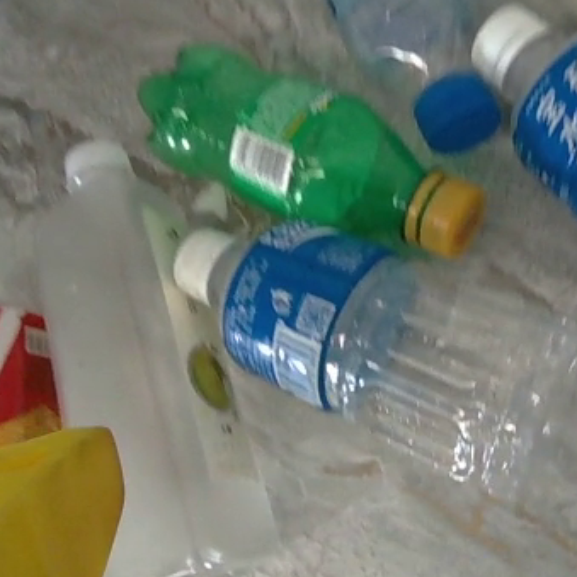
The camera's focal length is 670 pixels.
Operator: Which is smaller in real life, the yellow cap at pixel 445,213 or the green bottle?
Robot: The yellow cap
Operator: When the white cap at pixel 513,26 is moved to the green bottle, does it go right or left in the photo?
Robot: Left
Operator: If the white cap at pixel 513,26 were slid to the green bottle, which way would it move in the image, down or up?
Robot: Down
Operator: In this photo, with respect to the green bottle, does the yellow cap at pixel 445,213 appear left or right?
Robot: Right
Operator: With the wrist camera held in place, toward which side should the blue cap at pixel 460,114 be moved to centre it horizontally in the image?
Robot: Left
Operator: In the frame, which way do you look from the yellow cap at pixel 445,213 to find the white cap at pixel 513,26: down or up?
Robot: Up
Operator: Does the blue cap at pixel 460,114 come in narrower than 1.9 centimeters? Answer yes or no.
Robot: No
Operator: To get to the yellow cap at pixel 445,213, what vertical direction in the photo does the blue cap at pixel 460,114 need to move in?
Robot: Down
